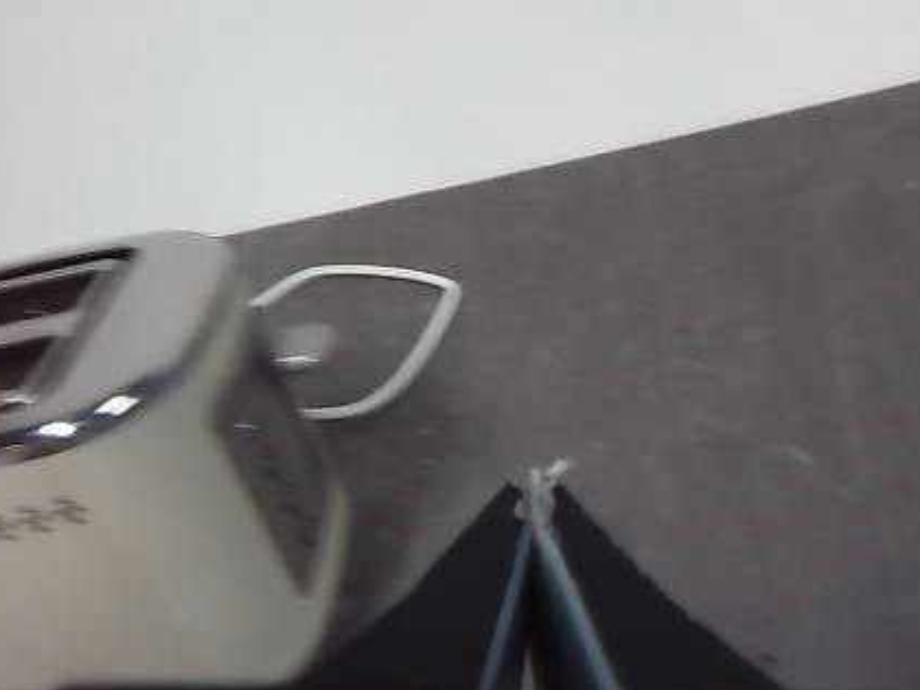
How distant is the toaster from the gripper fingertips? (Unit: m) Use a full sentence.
The straight-line distance between the gripper tips and the toaster is 0.269 m.
